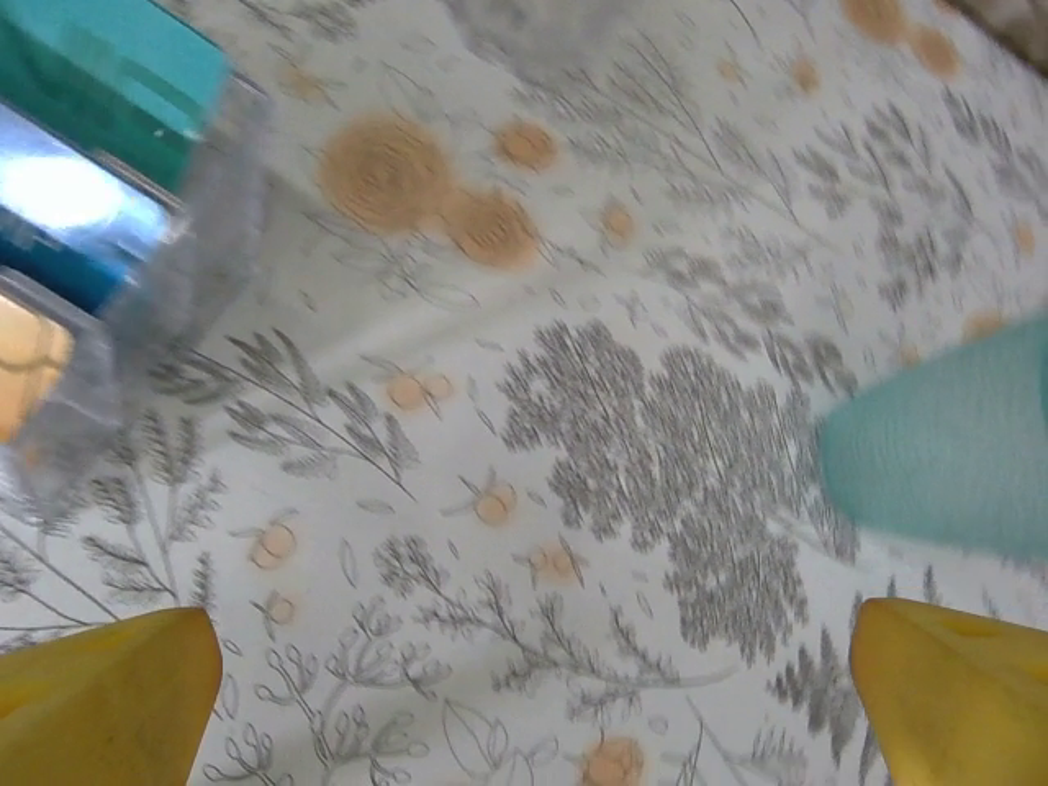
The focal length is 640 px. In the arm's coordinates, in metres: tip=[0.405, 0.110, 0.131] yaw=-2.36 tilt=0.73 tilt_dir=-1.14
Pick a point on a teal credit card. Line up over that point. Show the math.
Teal credit card: pixel (118, 77)
Going straight down, the gripper lands at: (424, 592)
Offset right in the image ≈ -0.084 m
Offset up in the image ≈ 0.124 m
Image right, in the arm's axes = (cos(yaw), sin(yaw)) = (cos(-2.36), sin(-2.36)) = (-0.710, -0.704)
Image up, in the arm's axes = (-sin(yaw), cos(yaw)) = (0.704, -0.710)
Move = offset right · image right + offset up · image up = -0.084 · (-0.710, -0.704) + 0.124 · (0.704, -0.710) = (0.147, -0.029) m
Target = tip + move = (0.405, 0.110) + (0.147, -0.029) = (0.552, 0.081) m
Length of the move = √(0.147² + (-0.029)²) = 0.150 m
Lined up before the move (within 0.02 m)? 0.150 ≥ 0.02, so no
